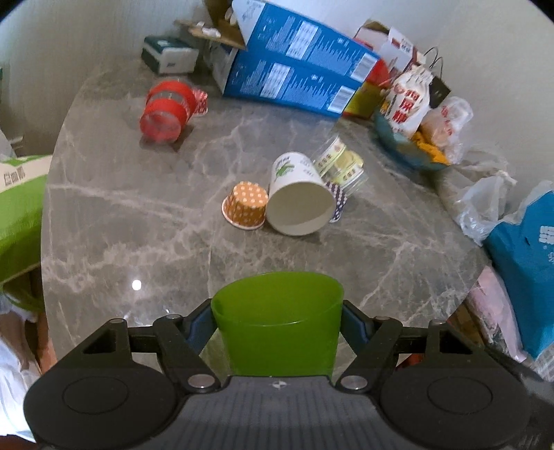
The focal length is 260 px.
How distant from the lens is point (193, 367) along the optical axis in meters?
0.07

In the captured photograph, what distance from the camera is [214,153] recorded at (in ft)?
1.04

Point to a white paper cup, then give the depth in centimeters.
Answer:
[298, 197], 25.0 centimeters

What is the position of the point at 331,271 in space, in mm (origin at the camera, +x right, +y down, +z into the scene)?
(59, 28, 277)

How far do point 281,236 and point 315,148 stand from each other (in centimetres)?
22.9

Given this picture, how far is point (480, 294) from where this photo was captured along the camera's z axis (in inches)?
19.88

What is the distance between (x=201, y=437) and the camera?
1.55 inches

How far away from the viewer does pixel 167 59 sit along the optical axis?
1.260ft

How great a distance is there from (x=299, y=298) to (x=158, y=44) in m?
0.56

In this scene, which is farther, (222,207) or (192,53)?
(192,53)

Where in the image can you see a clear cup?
(343,166)

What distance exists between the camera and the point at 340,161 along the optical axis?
1.040 feet

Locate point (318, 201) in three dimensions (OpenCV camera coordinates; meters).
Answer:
(0.041, -0.044, 0.254)

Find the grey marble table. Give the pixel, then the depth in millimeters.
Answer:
(139, 215), 223 millimeters

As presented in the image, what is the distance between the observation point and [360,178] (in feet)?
1.07

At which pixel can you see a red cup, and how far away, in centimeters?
(166, 111), 25.2 centimeters

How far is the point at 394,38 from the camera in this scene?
0.54 metres

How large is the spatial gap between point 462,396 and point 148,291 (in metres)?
0.21

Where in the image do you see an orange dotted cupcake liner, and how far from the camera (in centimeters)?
(246, 204), 24.5 centimeters

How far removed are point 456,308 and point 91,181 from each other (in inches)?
20.98

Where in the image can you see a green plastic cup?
[277, 322]

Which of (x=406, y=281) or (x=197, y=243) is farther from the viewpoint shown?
(x=406, y=281)
